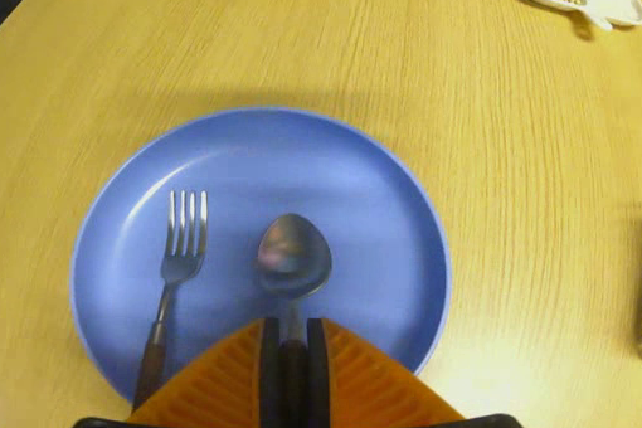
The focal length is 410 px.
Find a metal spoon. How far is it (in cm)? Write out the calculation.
Position in the image: (291, 277)
Edge pixels: (255, 261), (321, 286)
Size in the image = √((321 − 255)² + (286 − 261)²) = 71 px
Physical size ≈ 3.8 cm
Depth = focal length × physical size / size in the image = 410 × 3.8 / 71 = 21.9 cm
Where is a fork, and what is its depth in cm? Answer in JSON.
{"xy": [190, 205], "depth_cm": 24.4}
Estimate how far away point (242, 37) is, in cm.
32.7
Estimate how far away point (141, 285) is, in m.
0.222
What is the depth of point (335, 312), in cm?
20.4
